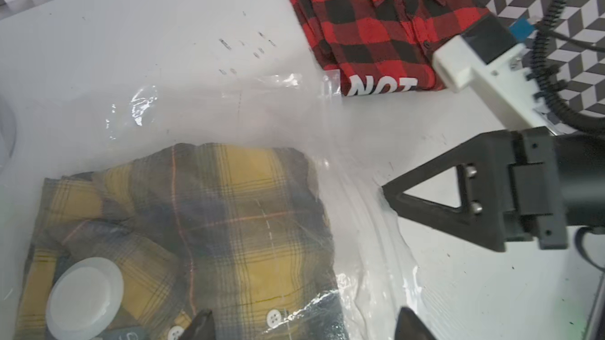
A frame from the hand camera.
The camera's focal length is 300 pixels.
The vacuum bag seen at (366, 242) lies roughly 26.0 cm from the fingertips.
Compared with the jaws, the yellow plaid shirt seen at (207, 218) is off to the left.
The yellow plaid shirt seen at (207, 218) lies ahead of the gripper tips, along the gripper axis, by 12.2 cm.
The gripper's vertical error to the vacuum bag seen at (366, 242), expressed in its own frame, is 15.8 cm down.
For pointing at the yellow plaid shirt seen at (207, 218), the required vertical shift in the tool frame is down.
